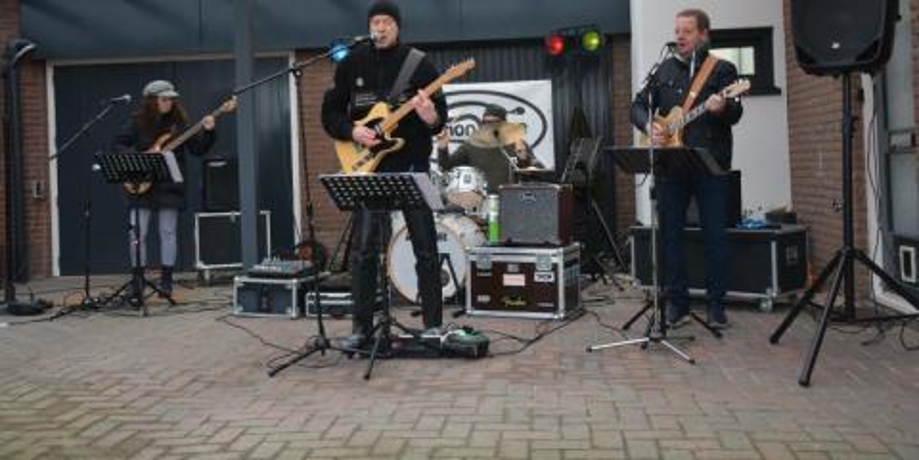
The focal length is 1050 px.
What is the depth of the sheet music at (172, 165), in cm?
878.9
